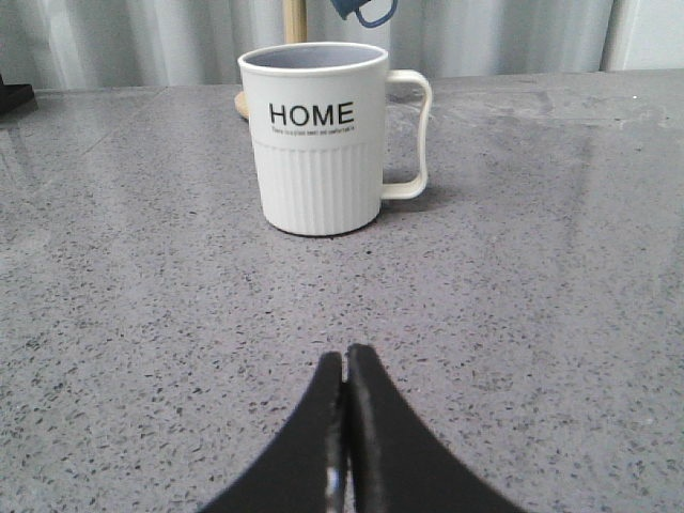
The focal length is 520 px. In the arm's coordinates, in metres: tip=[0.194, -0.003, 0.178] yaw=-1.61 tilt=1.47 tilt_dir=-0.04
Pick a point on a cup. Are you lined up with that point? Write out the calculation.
Cup: pixel (322, 140)
Going straight down, the gripper lands: below the picture
Offset right in the picture ~ -0.009 m
Offset up in the picture ~ 0.181 m
Picture right, in the arm's axes = (cos(yaw), sin(yaw)) = (cos(-1.61), sin(-1.61)) = (-0.039, -0.999)
Picture up, in the arm's axes = (-sin(yaw), cos(yaw)) = (0.999, -0.039)
Move = offset right * picture right + offset up * picture up = -0.009 * (-0.039, -0.999) + 0.181 * (0.999, -0.039) = (0.181, 0.002) m
New position = tip + move = (0.194, -0.003) + (0.181, 0.002) = (0.375, -0.001) m
Distance to move = sqrt(0.181**2 + 0.002**2) = 0.181 m
Lined up (within 0.02 m)? 0.181 >= 0.02, so no
